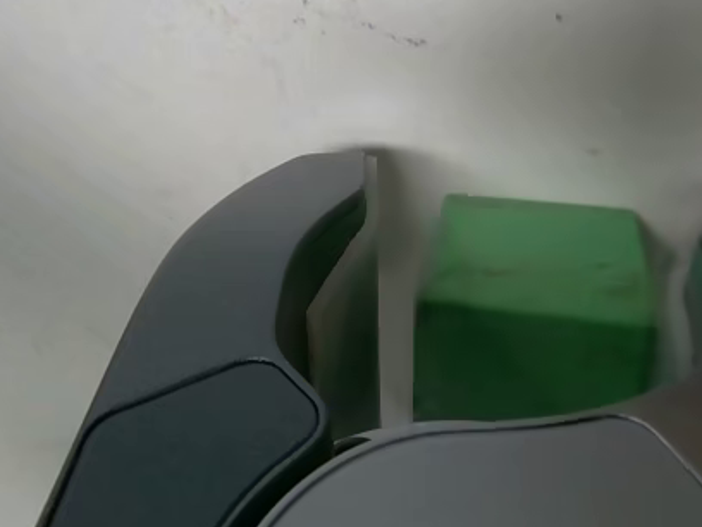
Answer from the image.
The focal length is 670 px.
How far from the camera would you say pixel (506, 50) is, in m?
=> It's 0.125 m away.
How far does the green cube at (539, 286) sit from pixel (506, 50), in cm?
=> approx 4.5 cm
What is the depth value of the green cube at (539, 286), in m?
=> The depth is 0.114 m.
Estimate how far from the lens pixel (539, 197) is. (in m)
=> 0.139 m.
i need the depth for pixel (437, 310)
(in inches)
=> Somewhere near 4.5 in.
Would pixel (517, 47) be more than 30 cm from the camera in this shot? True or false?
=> False.
